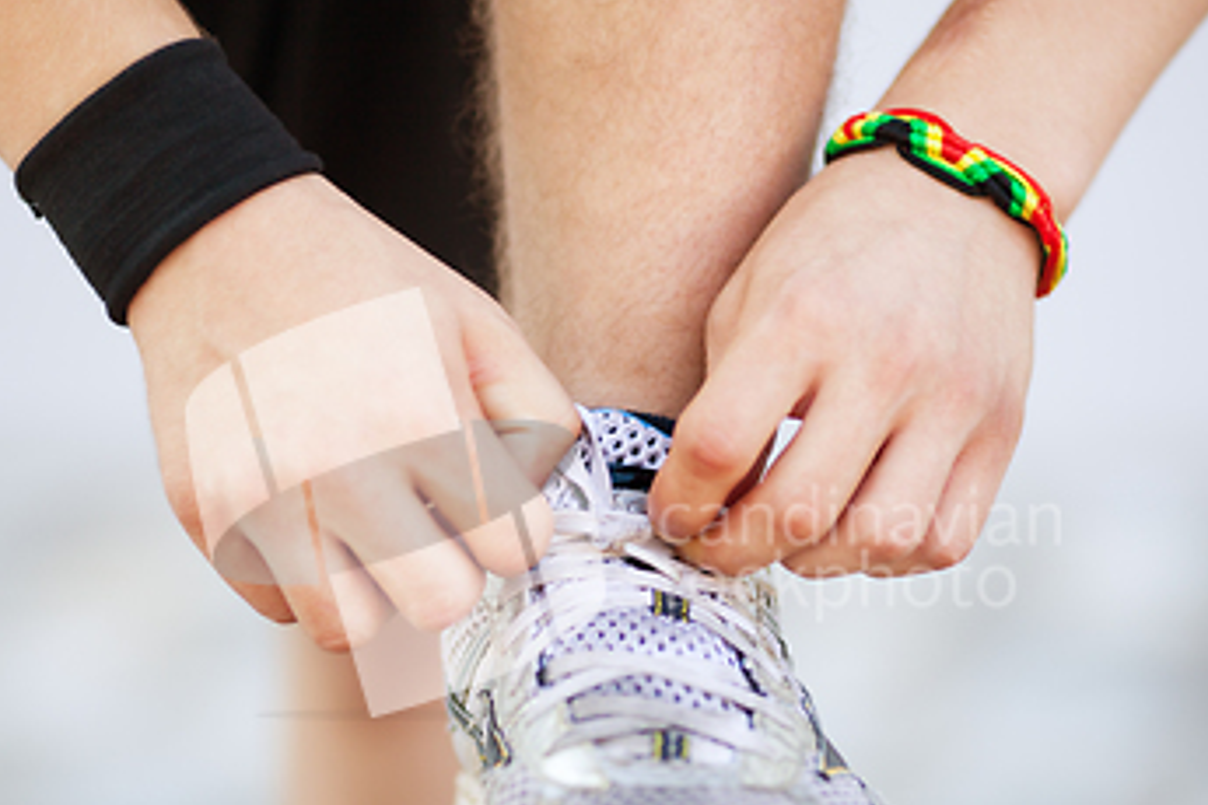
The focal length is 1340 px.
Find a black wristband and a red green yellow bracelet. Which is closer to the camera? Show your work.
Black wristband: pixel (155, 166), depth ≈ 37.6 cm
Red green yellow bracelet: pixel (961, 173), depth ≈ 41.8 cm
Depths: 37.6 < 41.8
Closer to the camera: black wristband
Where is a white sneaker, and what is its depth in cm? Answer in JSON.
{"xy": [656, 775], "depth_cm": 34.3}
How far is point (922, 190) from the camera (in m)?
0.414
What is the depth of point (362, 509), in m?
0.351
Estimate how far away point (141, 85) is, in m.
0.380
